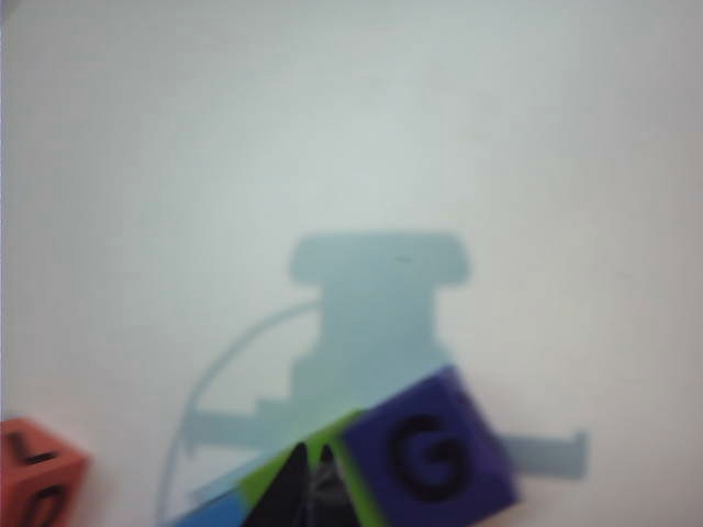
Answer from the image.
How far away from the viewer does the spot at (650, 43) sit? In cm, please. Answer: 21.6cm.
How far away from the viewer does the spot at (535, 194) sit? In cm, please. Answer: 22.6cm.
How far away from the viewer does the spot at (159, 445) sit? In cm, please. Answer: 26.8cm.
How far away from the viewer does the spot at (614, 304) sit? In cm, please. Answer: 21.5cm.
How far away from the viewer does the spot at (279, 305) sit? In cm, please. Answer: 25.5cm.
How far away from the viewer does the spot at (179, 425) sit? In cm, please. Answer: 26.6cm.
